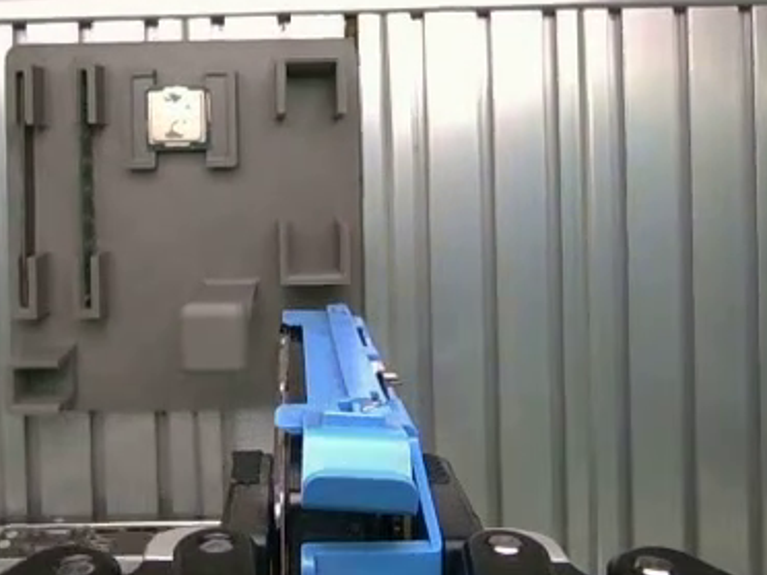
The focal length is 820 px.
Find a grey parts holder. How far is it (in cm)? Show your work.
Position in the image: (182, 174)
Edges: (181, 44), (189, 407)
Apparent size = sqrt((189 - 181)**2 + (407 - 44)**2) = 363 px
Real size ~ 21.5 cm
Distance from the camera = focal length * real size / apparent size = 820 * 21.5 / 363 = 48.6 cm
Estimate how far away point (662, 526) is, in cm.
49.1
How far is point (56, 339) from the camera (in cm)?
47.8
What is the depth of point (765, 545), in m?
0.491
